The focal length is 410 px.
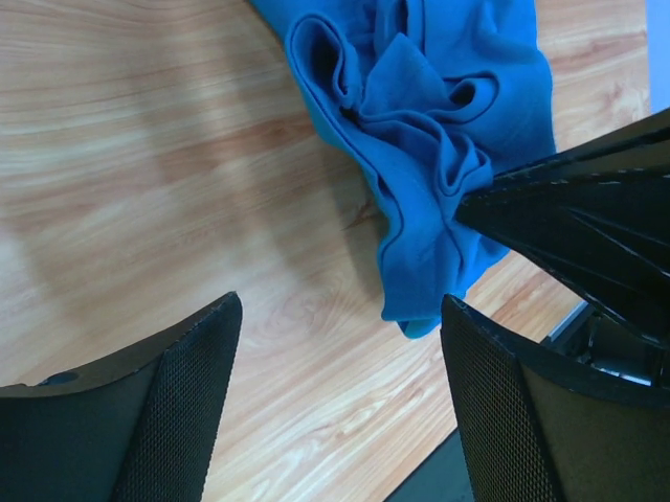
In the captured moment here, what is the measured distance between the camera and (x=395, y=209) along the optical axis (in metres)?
0.153

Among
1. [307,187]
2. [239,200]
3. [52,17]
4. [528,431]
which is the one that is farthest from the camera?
[307,187]

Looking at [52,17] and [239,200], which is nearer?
[52,17]

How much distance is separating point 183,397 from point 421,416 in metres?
0.254

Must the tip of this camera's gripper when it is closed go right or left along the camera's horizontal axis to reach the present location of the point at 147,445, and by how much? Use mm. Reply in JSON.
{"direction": "left", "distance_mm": 37}

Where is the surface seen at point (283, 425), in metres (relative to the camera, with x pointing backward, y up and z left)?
(-0.240, -0.101, 0.035)

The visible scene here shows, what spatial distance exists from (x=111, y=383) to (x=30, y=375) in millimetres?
128

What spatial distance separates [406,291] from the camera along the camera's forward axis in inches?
6.52

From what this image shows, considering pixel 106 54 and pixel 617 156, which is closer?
pixel 617 156

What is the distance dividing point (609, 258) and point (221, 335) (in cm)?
12.6

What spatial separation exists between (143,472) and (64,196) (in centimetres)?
13.5

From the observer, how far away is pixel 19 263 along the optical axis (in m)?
0.160

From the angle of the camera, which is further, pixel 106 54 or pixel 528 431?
pixel 106 54

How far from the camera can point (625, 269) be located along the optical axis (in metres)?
0.130

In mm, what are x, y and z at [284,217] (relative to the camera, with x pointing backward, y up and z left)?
(-229, 21, 32)

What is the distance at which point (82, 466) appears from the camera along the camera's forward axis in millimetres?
61

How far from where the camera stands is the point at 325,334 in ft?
0.829

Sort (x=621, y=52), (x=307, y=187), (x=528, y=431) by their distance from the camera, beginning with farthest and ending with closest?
(x=621, y=52) > (x=307, y=187) > (x=528, y=431)

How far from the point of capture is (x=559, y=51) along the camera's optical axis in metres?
0.392

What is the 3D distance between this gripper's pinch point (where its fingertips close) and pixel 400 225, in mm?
39

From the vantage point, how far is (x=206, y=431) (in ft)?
0.374

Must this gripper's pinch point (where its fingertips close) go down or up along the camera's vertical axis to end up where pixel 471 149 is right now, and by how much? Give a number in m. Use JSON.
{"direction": "up", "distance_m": 0.059}

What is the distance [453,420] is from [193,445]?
0.282m

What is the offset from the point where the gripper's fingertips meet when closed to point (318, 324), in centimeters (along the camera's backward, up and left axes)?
(-10.0, -2.3, 1.3)

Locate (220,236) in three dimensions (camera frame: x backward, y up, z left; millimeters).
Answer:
(-208, 9, 62)

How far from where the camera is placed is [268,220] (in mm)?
224
